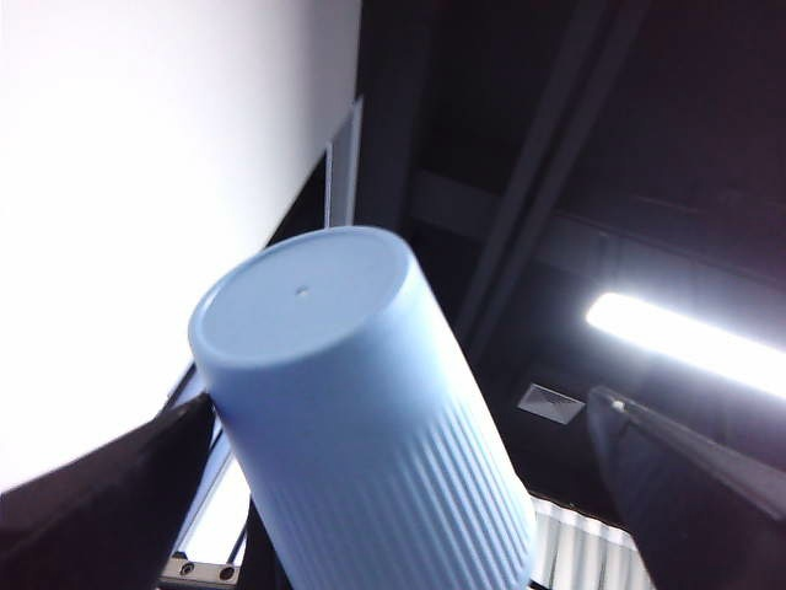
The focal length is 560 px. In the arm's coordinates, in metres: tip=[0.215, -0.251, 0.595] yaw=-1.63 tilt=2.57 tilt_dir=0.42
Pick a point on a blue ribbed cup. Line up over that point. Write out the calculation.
Blue ribbed cup: at (386, 486)
Going straight down, the gripper lands at: (347, 575)
Offset right in the image ≈ 0.005 m
Offset up in the image ≈ -0.017 m, ignoring height (the point only appears above the landing spot because of the viewpoint)
Image right, in the arm's axes = (cos(yaw), sin(yaw)) = (cos(-1.63), sin(-1.63)) = (-0.059, -0.998)
Image up, in the arm's axes = (-sin(yaw), cos(yaw)) = (0.998, -0.059)
Move = offset right × image right + offset up × image up = 0.005 × (-0.059, -0.998) + (-0.017) × (0.998, -0.059) = (-0.017, -0.004) m
Target = tip + move = (0.215, -0.251) + (-0.017, -0.004) = (0.198, -0.255) m
Length of the move = √((-0.017)² + (-0.004)²) = 0.017 m
Lined up already (within 0.02 m)? 0.017 < 0.02, so yes
